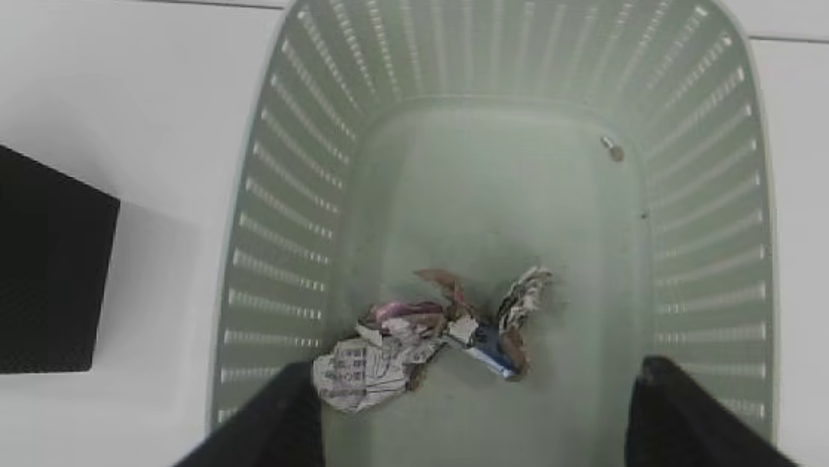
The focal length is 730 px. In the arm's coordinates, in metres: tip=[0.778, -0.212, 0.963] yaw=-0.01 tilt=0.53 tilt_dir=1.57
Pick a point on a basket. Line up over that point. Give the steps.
Basket: at (434, 121)
Going straight down, the gripper lands at: (466, 337)
Error right in the image: about -0.013 m
Error up in the image: about 0.091 m
Image right, in the arm's axes = (cos(yaw), sin(yaw)) = (cos(-0.01), sin(-0.01)) = (1.000, -0.010)
Image up, in the arm's axes = (-sin(yaw), cos(yaw)) = (0.010, 1.000)
Move = error right * image right + error up * image up = -0.013 * (1.000, -0.010) + 0.091 * (0.010, 1.000) = (-0.012, 0.091) m
Target = tip + move = (0.778, -0.212) + (-0.012, 0.091) = (0.766, -0.121) m
Length of the move = sqrt((-0.012)^2 + 0.091^2) = 0.092 m
Lined up to begin with (within 0.02 m)? 0.092 >= 0.02, so no
